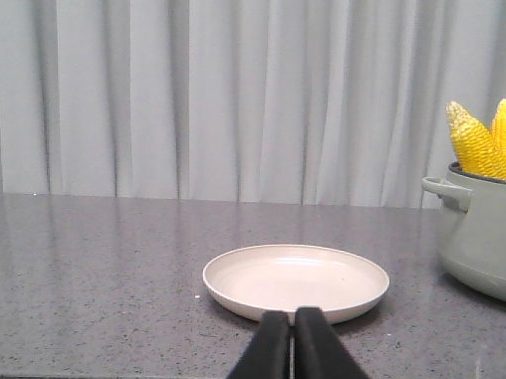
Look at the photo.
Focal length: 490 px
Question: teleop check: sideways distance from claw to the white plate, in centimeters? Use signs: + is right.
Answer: -3.2

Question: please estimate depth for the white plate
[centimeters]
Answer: 54.8

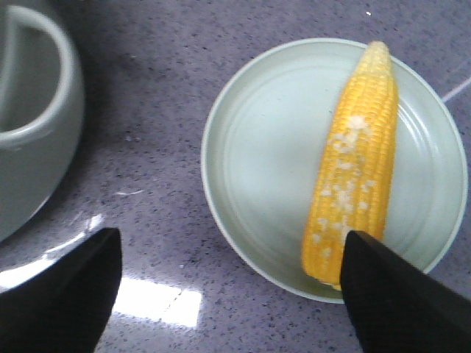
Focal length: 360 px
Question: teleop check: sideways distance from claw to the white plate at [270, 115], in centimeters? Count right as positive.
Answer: 3.0

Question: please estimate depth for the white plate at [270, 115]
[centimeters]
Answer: 29.8

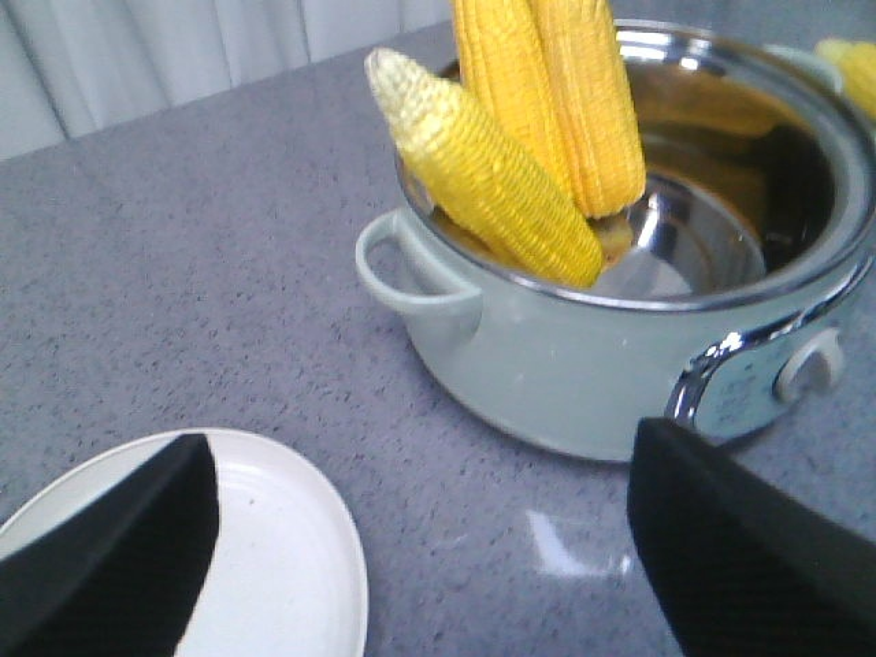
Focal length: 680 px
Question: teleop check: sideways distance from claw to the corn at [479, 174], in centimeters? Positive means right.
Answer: 2.7

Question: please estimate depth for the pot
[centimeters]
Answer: 27.9

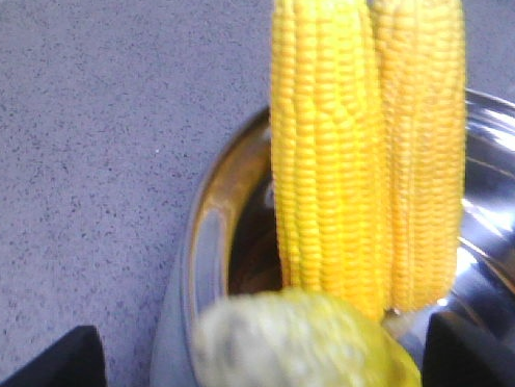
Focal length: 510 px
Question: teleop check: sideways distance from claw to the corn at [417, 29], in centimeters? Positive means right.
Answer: 6.3

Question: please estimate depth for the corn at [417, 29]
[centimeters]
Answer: 20.7

